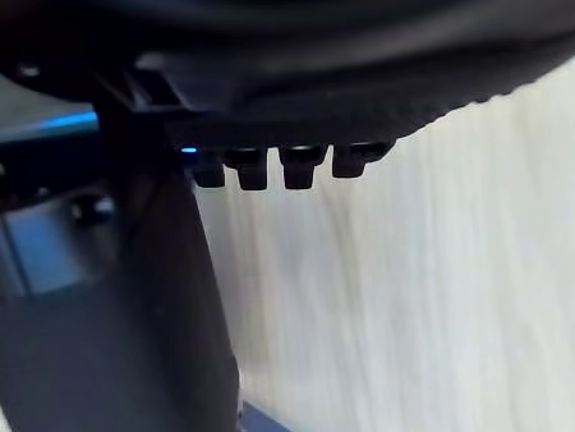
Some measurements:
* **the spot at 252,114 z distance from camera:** 59 mm
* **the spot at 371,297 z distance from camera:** 258 mm
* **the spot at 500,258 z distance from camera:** 190 mm
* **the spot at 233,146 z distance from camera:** 75 mm
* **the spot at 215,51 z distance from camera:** 46 mm
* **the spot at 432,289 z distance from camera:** 221 mm
